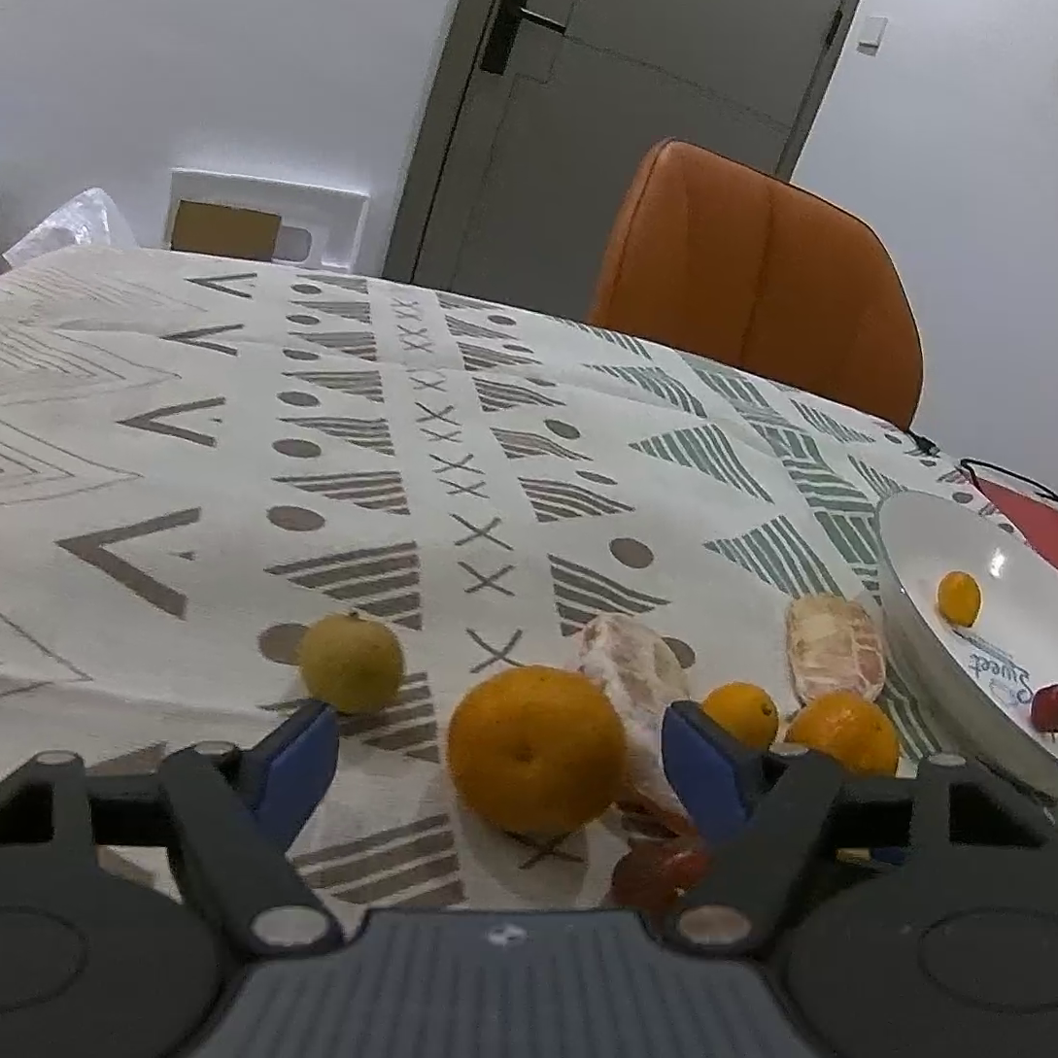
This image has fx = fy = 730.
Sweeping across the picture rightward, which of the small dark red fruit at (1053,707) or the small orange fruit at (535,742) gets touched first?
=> the small orange fruit
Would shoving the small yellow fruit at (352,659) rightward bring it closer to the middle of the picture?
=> yes
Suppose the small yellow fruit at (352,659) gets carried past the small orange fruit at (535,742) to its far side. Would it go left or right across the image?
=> right
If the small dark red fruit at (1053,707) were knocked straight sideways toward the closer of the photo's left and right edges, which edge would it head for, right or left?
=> right
